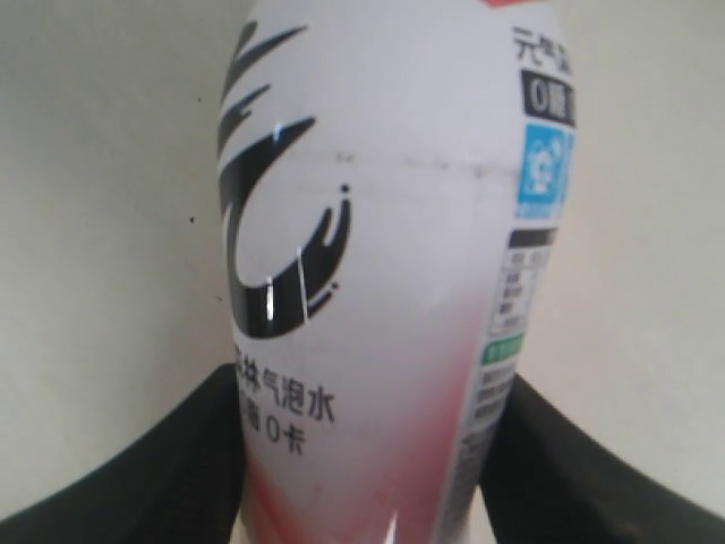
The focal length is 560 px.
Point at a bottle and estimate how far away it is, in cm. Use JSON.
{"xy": [397, 135], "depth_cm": 7.6}
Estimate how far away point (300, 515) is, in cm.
9.1
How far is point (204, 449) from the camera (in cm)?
8.6
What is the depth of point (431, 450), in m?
0.09
